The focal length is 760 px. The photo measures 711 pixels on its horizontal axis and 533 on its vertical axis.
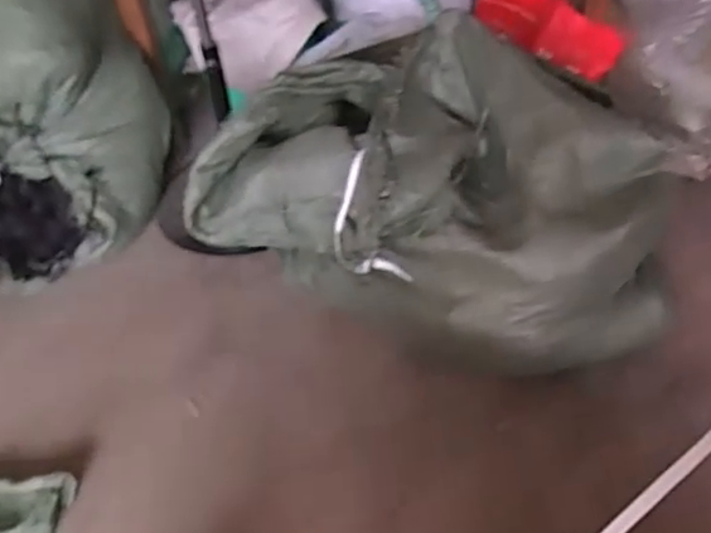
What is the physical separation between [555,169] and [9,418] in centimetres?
90.5

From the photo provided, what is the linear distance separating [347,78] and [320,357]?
460mm

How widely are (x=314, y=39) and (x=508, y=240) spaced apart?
2.470ft

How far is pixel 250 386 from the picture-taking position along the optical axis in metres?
1.28

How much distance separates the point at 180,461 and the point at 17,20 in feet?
2.60

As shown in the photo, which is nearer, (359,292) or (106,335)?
(359,292)

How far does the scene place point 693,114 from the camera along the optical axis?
1538 millimetres

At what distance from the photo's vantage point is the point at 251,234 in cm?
122.0

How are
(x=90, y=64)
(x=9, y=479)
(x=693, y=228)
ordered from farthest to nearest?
(x=693, y=228)
(x=90, y=64)
(x=9, y=479)

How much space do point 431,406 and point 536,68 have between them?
0.54 metres

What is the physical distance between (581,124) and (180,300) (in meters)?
0.78

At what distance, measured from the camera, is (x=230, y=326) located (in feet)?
4.48

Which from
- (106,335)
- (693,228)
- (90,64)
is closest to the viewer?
(106,335)

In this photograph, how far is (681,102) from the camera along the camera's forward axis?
1520 millimetres

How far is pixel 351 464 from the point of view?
1.19 metres

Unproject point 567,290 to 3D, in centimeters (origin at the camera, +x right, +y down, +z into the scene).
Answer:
(30.2, 3.4, 105.7)

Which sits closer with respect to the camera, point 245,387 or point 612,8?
point 245,387

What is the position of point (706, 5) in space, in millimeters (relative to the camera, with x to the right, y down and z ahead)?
(695, -518, 1433)

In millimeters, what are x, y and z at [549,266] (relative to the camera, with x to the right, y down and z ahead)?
(273, 0, 1051)

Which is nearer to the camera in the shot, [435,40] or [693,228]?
[435,40]

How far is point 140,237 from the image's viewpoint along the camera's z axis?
5.189ft

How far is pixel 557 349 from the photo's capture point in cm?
106.5

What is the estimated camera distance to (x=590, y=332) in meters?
1.10
